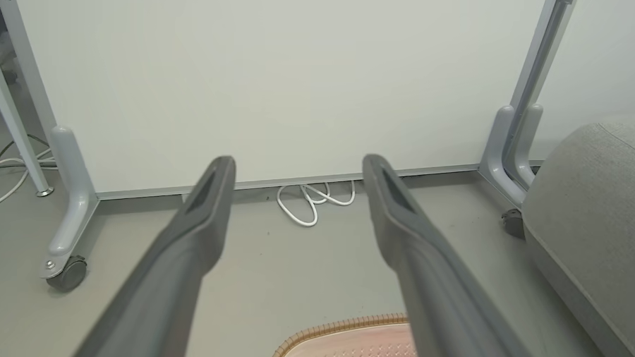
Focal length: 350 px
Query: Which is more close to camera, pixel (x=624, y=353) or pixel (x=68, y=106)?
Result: pixel (x=624, y=353)
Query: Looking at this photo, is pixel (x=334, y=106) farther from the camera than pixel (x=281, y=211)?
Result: no
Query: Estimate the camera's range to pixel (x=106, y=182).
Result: approx. 72.4 cm
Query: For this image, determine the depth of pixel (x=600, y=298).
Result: approx. 50.6 cm
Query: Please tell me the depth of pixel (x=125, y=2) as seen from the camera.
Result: approx. 52.5 cm
